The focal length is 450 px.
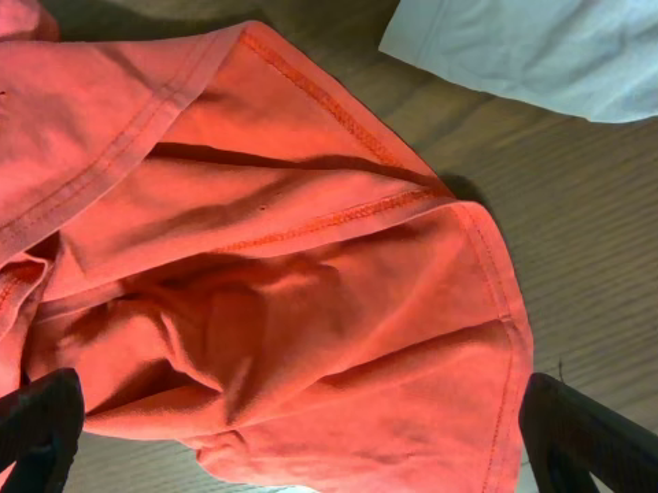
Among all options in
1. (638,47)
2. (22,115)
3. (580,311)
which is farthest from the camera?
(580,311)

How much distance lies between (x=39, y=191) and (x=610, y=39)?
9.96 inches

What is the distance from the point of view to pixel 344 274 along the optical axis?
0.22 meters

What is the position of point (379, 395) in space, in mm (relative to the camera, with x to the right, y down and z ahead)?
(26, 80, 241)

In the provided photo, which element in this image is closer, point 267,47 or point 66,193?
point 66,193

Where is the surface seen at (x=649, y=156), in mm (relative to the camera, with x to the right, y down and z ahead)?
(150, -42, 216)

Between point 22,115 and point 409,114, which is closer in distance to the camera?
point 22,115

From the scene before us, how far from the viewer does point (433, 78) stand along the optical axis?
0.22 m

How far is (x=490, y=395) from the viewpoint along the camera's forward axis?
0.23 m

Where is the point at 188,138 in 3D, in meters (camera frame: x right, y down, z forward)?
(-0.070, -0.053, 0.216)

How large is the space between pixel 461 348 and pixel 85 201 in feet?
0.61

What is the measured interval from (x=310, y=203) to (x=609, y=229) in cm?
14.5

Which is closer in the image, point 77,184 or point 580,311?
point 77,184

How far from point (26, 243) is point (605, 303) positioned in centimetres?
26.4

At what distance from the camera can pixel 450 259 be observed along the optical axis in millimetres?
222

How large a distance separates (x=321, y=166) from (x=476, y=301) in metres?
0.10

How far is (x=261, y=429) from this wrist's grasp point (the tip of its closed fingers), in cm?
16.1

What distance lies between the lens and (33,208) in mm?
170

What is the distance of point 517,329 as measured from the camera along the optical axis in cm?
22.3

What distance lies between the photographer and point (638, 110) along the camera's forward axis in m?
0.21

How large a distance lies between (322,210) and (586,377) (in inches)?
6.26

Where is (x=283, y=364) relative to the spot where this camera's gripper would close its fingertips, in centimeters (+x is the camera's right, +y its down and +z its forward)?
(-1.4, 1.7, 9.9)

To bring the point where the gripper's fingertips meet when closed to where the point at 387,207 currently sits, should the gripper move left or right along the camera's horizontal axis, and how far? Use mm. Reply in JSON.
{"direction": "right", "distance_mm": 34}

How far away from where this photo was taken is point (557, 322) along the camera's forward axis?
0.756 ft

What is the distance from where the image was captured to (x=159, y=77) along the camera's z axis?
19.6 centimetres

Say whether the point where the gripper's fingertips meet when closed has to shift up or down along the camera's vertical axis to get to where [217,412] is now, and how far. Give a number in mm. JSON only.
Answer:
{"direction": "down", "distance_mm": 33}

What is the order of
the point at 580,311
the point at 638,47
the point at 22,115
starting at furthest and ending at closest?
the point at 580,311 → the point at 638,47 → the point at 22,115
